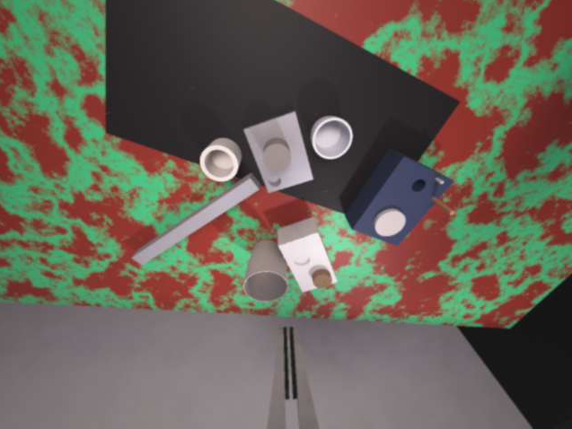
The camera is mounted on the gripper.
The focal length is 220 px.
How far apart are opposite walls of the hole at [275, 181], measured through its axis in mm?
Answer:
18 millimeters
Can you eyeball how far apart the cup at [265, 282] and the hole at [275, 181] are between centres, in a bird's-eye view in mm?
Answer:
138 millimeters
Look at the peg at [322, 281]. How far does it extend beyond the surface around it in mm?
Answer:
13 millimeters
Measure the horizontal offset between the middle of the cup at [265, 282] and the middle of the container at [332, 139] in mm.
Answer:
221 millimeters
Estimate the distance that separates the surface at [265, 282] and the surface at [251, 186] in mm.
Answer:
169 millimeters
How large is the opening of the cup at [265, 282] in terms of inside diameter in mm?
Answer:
64 millimeters
